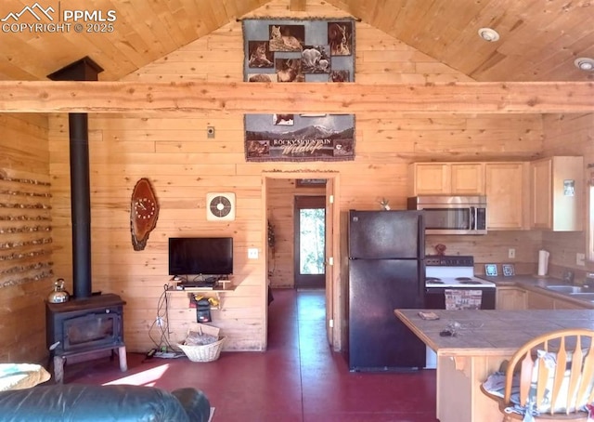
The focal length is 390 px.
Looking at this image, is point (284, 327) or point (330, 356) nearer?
point (330, 356)

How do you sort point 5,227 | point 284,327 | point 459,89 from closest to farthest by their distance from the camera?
point 459,89
point 5,227
point 284,327

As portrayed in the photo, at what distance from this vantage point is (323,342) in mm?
4875

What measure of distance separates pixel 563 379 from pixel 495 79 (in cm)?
350

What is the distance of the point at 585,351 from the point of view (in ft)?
6.63

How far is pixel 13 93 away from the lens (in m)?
2.83

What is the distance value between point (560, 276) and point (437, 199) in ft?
5.07

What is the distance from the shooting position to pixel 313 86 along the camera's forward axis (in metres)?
2.93

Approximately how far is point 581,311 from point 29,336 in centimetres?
491

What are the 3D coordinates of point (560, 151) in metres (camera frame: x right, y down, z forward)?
(2.84, -0.65, 4.22)

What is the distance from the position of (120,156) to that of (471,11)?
386 cm

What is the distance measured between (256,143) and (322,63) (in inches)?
46.5

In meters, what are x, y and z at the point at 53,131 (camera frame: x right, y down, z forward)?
(-2.76, -0.90, 4.42)

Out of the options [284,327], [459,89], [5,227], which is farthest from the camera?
[284,327]

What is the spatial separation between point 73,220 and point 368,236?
2971 mm

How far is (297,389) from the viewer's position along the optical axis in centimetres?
354

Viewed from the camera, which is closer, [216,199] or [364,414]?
[364,414]

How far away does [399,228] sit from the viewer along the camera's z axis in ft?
13.0

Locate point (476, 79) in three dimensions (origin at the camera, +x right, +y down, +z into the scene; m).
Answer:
(2.07, -1.52, 4.51)

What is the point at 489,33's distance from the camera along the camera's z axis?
3520 millimetres

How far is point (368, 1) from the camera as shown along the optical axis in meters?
3.99

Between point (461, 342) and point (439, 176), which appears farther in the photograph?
point (439, 176)

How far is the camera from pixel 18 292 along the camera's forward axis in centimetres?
378
